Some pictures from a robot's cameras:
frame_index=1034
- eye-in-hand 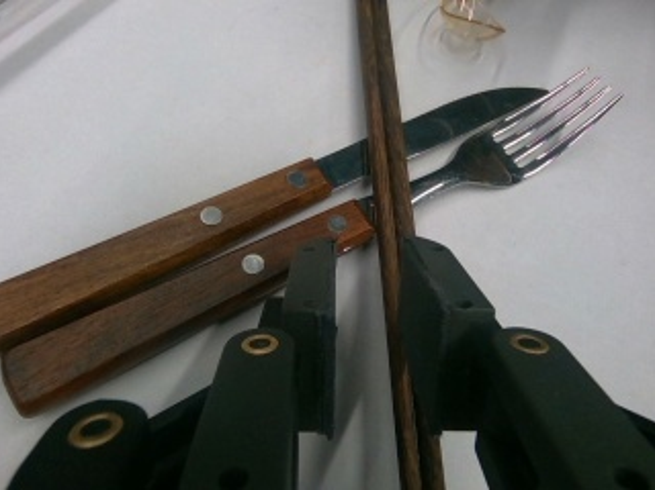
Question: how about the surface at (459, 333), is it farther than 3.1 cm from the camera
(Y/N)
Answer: Y

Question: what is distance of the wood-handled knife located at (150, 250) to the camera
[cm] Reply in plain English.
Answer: The wood-handled knife located at (150, 250) sits about 11.6 cm away.

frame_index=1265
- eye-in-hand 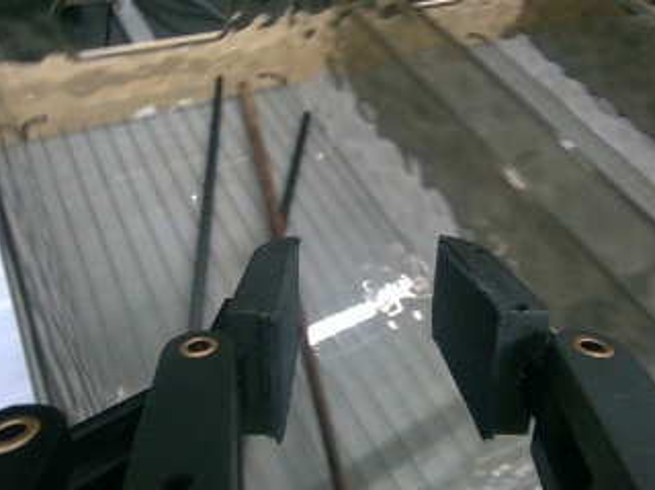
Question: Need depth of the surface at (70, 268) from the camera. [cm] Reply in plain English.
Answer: The camera is 18.9 cm from the surface at (70, 268).

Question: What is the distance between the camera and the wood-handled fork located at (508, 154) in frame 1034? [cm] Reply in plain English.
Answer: Estimated at 15.7 cm.

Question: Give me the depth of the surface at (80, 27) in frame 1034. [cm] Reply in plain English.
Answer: Around 16.3 cm.

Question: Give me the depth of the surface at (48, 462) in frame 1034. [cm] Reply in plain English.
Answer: I'd say 5.1 cm.

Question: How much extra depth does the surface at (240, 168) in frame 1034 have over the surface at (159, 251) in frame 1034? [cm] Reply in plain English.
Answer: 2.9 cm farther.

